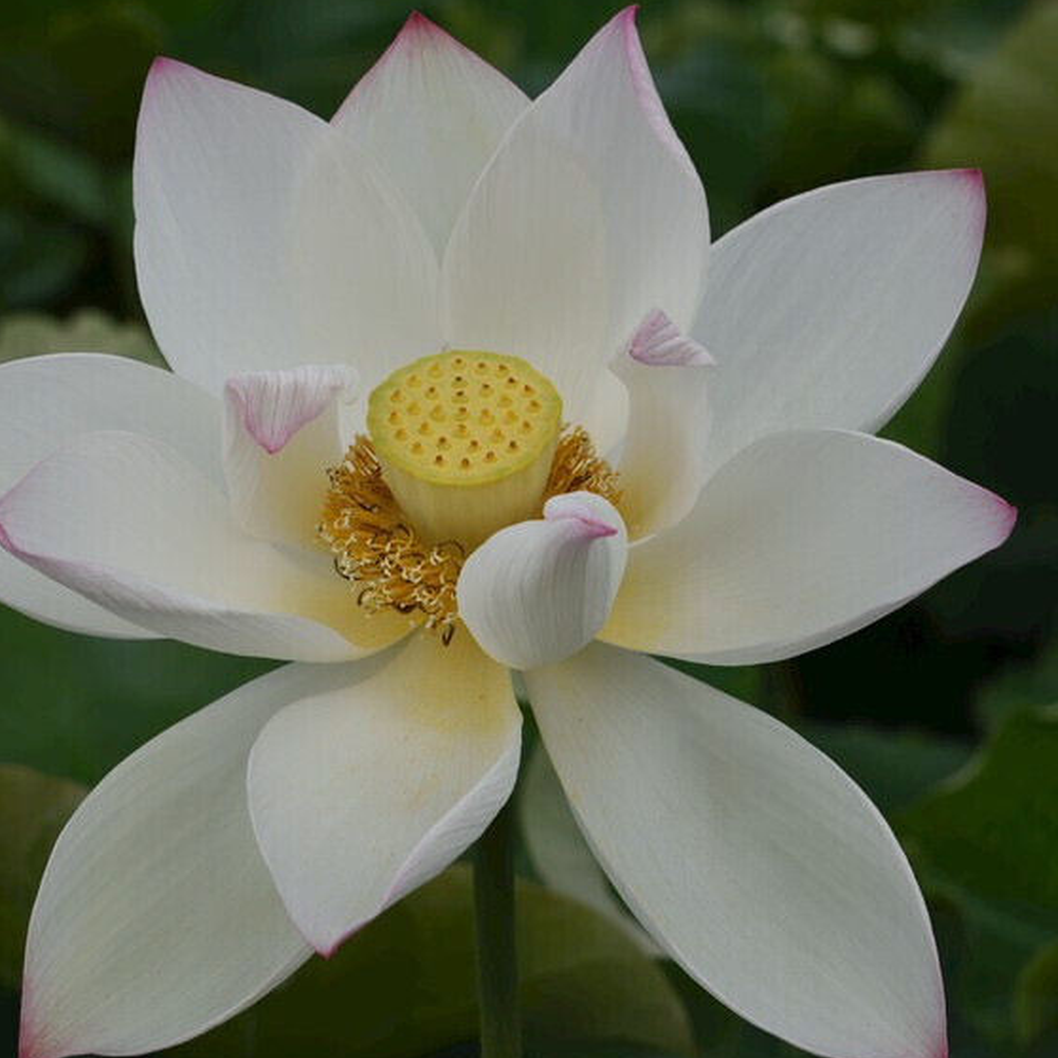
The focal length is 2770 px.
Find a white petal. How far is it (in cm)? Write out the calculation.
Location: (579, 228)
Edge pixels: (541, 368), (630, 10)
Apparent size = √((630 − 541)² + (368 − 10)²) = 369 px
Actual size ≈ 6.3 cm
Distance = focal length × actual size ÷ apparent size = 2770 × 6.3 ÷ 369 = 47.3 cm
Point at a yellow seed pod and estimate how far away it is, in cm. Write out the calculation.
Location: (467, 442)
Edge pixels: (450, 541), (482, 351)
Apparent size = √((482 − 450)² + (541 − 351)²) = 193 px
Actual size ≈ 3.2 cm
Distance = focal length × actual size ÷ apparent size = 2770 × 3.2 ÷ 193 = 45.9 cm
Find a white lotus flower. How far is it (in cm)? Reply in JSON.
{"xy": [435, 446], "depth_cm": 45.8}
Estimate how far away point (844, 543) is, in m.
0.442
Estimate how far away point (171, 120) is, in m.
0.485
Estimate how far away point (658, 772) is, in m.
0.450
